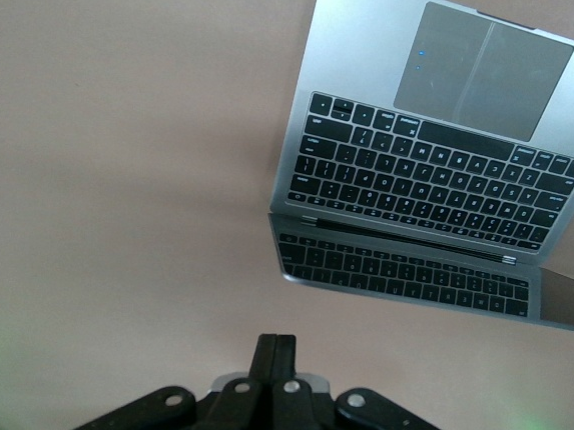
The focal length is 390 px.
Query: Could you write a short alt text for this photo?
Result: An open silver laptop with black keys sits on a plain beige surface, with a black gripper at the bottom edge.
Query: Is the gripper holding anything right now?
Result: No, nothing visible
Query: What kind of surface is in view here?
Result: It is a plain, smooth, beige surface with soft shadows on it.
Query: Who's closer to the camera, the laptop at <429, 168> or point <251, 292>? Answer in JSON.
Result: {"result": "laptop at <429, 168>"}
